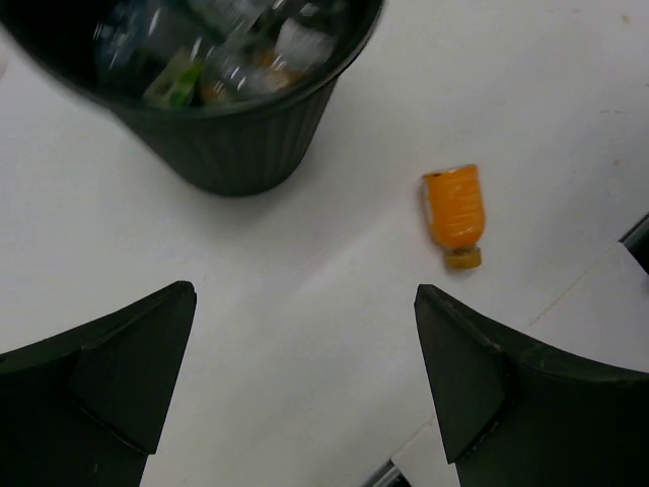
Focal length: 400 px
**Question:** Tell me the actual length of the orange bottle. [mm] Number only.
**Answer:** 117

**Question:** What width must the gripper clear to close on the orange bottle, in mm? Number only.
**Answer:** 62

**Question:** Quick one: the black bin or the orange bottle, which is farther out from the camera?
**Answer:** orange bottle

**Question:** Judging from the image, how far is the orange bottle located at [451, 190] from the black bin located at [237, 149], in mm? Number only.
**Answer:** 259

